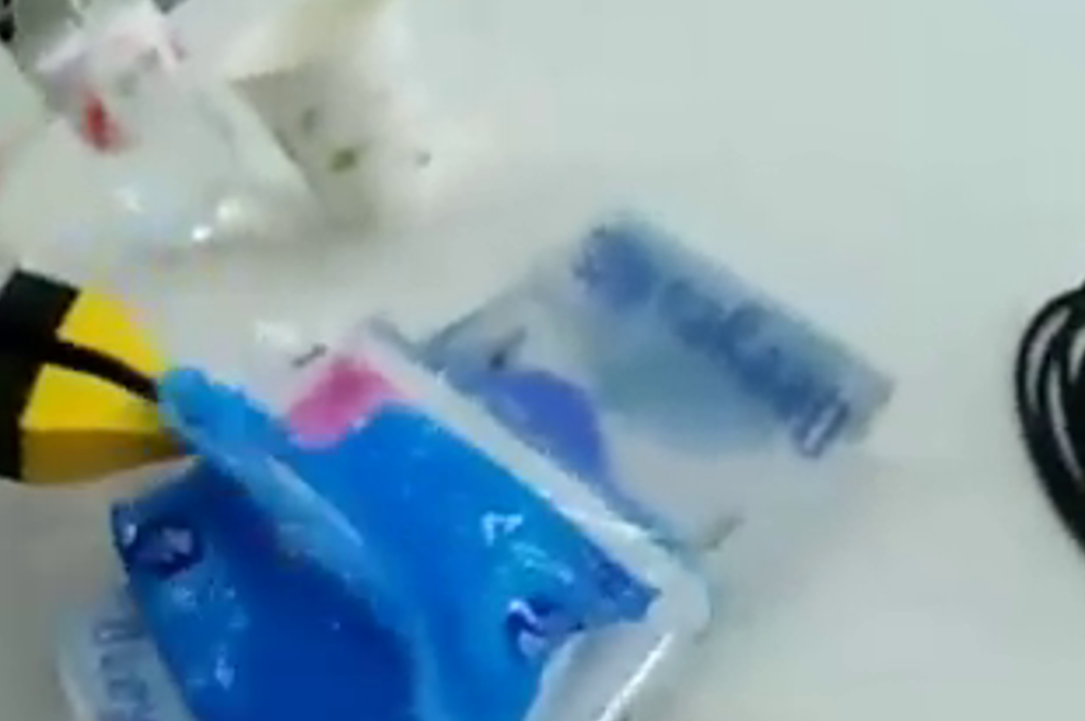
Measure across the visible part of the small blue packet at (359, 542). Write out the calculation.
Real size ≈ 8.8 cm
Edges: (194, 712), (463, 436)
Size in the image = √((463 - 194)² + (712 - 436)²) = 385 px
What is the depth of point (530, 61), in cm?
31.4
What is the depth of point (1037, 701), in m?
0.121
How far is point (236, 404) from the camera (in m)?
0.176
